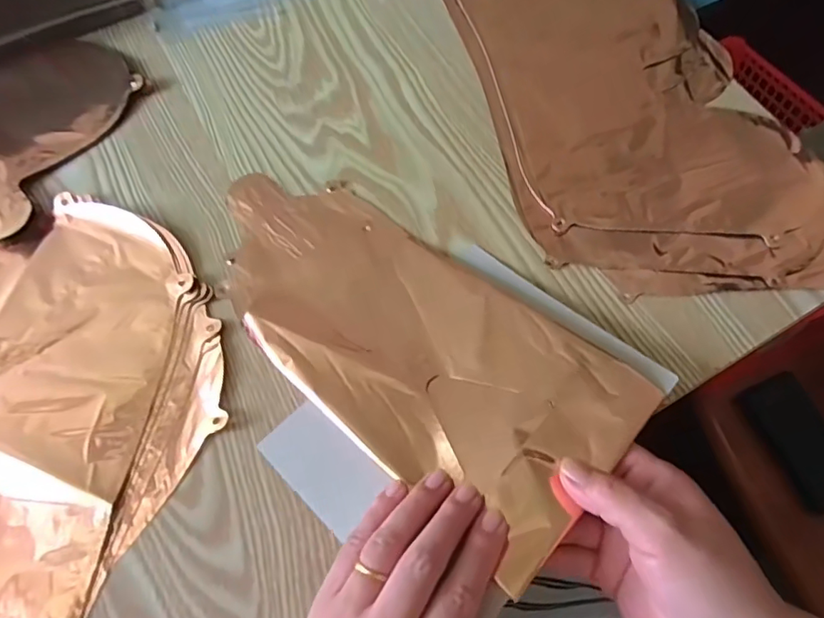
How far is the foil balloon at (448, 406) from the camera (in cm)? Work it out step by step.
Edges: (230, 188), (614, 467)
Actual size ~ 30.1 cm
Size in the image = sqrt((614 - 230)**2 + (467 - 188)**2) = 475 px
Focal length ~ 540 px
Distance from the camera = focal length * actual size / size in the image = 540 * 30.1 / 475 = 34.2 cm
